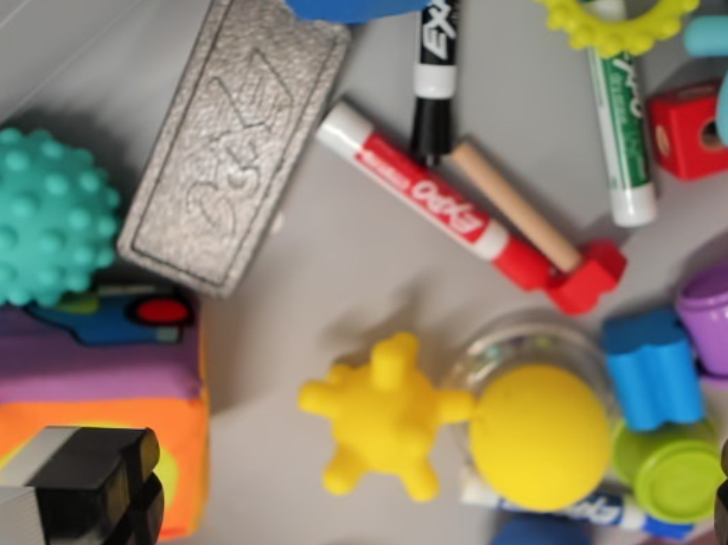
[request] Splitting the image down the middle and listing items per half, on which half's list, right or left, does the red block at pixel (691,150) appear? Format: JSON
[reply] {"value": "right"}
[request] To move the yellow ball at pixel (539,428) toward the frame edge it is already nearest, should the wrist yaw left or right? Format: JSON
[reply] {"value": "left"}
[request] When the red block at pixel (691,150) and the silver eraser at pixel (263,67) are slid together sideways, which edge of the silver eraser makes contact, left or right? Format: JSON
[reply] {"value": "right"}
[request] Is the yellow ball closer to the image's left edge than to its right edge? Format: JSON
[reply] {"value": "no"}
